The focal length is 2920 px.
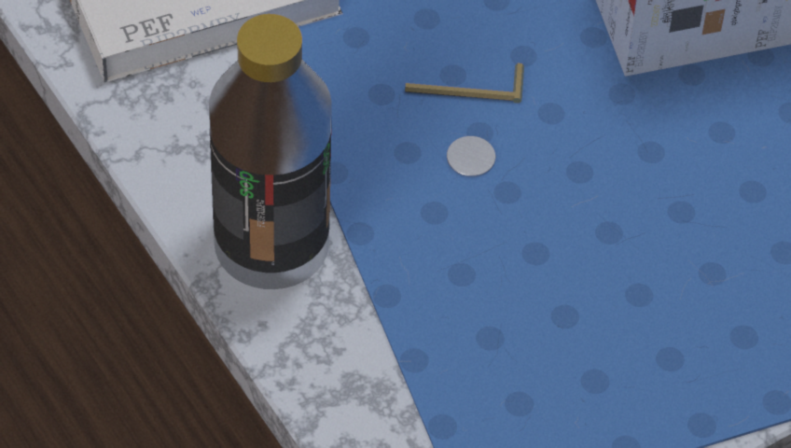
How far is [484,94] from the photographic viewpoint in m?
1.525

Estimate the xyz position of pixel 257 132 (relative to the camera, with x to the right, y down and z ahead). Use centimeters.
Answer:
(-6.4, -4.3, 136.0)

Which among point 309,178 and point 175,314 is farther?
point 175,314

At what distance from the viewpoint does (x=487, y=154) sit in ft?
4.939

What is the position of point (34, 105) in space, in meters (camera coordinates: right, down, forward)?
(-0.281, -0.092, 2.280)

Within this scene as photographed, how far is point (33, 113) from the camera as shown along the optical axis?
89.61 inches

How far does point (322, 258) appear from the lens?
1.464m

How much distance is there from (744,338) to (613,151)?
0.421 feet

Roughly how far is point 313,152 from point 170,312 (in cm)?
81.2

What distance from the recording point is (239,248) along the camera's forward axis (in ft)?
4.716

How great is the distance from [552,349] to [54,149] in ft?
2.927

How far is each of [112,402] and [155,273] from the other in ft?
0.384

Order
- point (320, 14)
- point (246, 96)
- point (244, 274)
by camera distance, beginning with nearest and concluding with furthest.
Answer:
point (246, 96) → point (244, 274) → point (320, 14)

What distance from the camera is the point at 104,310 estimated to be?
2174 mm

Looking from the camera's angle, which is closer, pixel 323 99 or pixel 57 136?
pixel 323 99

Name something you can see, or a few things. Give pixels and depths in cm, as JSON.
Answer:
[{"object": "coin", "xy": [471, 156], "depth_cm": 150.4}, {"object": "bottle", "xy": [270, 159], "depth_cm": 136.9}]

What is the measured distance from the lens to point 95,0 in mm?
1531

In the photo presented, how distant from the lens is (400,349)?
1438 millimetres
